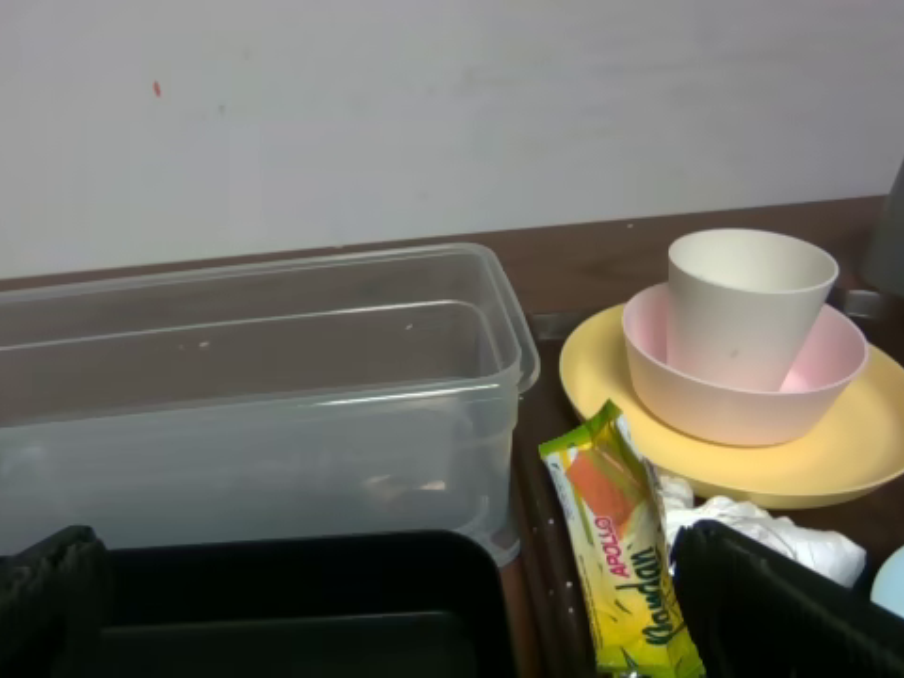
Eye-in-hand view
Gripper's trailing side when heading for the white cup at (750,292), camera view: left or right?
left
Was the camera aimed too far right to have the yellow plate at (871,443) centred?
no
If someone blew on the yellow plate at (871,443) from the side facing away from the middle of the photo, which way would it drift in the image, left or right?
left
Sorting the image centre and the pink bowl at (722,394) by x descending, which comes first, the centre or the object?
the object
